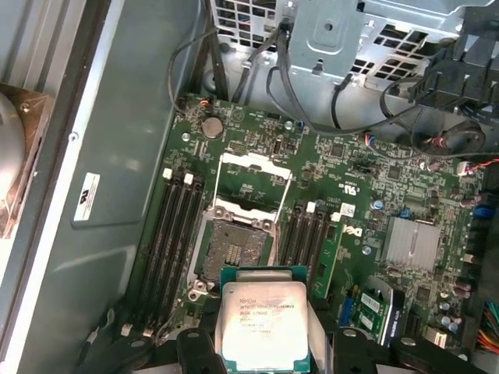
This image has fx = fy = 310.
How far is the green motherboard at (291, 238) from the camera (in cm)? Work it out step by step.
Real size ≈ 30.5 cm
Endpoints: (149, 207), (462, 276)
Apparent size = √((462 − 149)² + (276 − 207)²) = 321 px
Distance from the camera = focal length × real size / apparent size = 310 × 30.5 / 321 = 29.5 cm
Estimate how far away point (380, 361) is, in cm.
9.9
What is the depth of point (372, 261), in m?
0.29
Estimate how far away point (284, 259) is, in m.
0.29
